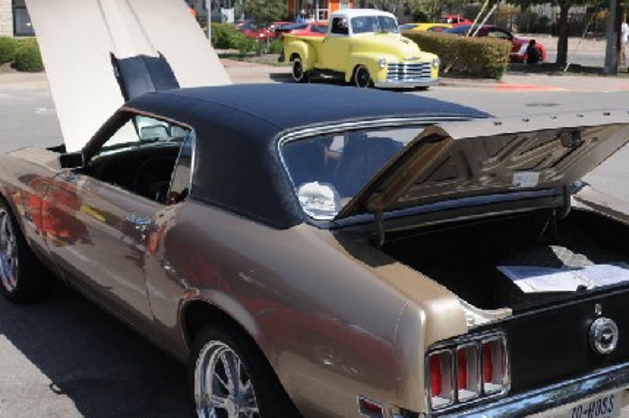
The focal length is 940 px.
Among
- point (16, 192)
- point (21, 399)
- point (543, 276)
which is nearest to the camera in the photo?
point (543, 276)

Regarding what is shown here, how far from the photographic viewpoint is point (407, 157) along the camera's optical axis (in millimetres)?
3540

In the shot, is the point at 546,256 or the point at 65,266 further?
the point at 65,266

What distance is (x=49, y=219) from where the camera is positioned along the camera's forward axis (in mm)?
5781

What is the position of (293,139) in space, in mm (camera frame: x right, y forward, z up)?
(-96, 4279, 317)

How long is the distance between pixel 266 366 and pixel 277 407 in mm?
176

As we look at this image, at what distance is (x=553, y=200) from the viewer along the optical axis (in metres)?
4.65

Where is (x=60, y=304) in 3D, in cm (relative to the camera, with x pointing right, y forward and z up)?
(-177, 663, -67)

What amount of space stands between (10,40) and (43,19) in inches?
827

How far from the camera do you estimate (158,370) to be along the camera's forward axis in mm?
5469

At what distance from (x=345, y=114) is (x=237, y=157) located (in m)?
0.62

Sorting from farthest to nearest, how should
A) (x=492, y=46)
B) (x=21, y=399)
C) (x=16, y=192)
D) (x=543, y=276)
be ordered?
(x=492, y=46), (x=16, y=192), (x=21, y=399), (x=543, y=276)

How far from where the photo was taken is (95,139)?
559 centimetres

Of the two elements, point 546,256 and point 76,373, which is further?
point 76,373

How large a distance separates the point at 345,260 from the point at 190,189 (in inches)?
45.2

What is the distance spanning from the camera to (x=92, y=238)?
5200 millimetres

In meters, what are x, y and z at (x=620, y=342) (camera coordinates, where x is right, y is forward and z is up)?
(1.26, 3.80, -0.55)

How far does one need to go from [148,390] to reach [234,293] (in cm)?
151

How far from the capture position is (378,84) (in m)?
22.4

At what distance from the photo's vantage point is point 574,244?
4736 mm

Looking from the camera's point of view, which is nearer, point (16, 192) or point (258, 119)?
point (258, 119)

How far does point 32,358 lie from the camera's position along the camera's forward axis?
18.6 ft

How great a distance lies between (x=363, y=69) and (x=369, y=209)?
19515 millimetres
